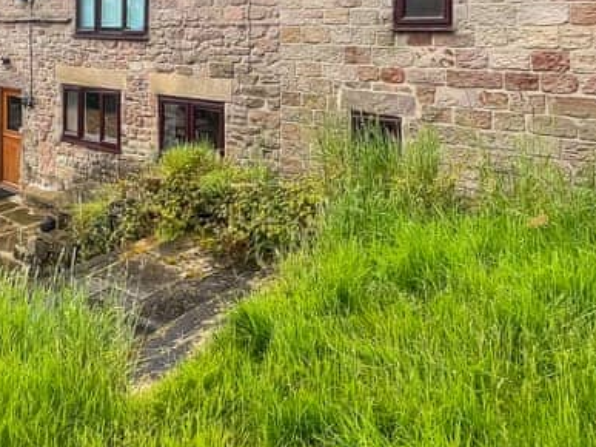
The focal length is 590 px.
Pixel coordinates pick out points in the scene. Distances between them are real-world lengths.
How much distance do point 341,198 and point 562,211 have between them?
186cm

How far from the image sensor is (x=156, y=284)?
588cm

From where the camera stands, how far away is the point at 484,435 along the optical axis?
8.09 feet

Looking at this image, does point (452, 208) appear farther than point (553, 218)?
Yes

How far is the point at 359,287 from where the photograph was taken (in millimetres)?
4050

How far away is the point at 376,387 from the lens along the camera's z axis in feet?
9.36

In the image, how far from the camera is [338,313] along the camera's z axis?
12.5 feet

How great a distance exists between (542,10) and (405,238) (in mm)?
4118

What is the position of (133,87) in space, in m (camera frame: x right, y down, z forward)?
(-3.19, -2.64, 10.87)

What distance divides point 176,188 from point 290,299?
4595 mm

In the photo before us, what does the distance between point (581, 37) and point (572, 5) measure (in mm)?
381

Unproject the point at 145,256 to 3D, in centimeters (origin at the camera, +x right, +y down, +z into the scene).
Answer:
(-181, 38, 679)

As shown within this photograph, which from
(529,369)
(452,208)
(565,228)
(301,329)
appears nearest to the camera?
(529,369)

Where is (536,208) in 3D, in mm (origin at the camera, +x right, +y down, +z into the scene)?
(1909, -150, 5240)

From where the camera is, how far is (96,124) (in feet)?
38.4

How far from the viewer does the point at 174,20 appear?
10.1 metres

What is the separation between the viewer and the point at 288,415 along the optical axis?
2.70m

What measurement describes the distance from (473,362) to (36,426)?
6.60 ft

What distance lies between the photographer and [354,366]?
3.08 meters

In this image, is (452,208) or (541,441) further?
(452,208)

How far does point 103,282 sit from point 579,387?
415 cm

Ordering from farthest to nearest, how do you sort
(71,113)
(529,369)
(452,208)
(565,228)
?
(71,113), (452,208), (565,228), (529,369)

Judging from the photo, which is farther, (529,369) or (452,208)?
(452,208)
